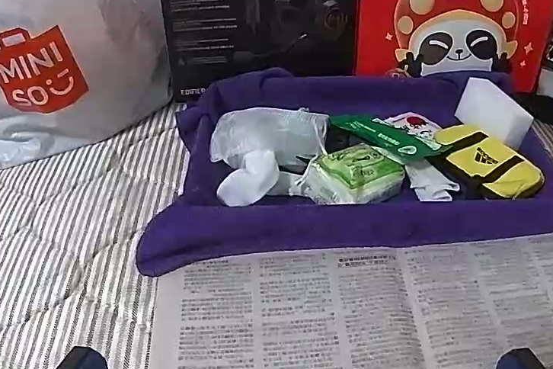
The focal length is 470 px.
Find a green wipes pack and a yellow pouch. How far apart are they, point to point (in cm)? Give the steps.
Green wipes pack: at (359, 174), depth ≈ 38.3 cm
Yellow pouch: at (493, 166), depth ≈ 40.4 cm
Difference in the image plane ≈ 12.8 cm
Depth difference = 40.4 - 38.3 = 2.1 cm
Distance = √(difference in the image plane² + depth difference²) = √(12.8² + 2.1²) = 13.0 cm
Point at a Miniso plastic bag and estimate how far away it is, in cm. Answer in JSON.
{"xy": [28, 33], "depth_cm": 33.7}
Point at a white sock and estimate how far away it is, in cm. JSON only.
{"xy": [249, 178], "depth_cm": 37.3}
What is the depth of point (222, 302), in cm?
33.4
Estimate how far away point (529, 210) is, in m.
0.36
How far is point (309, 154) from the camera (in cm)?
41.7
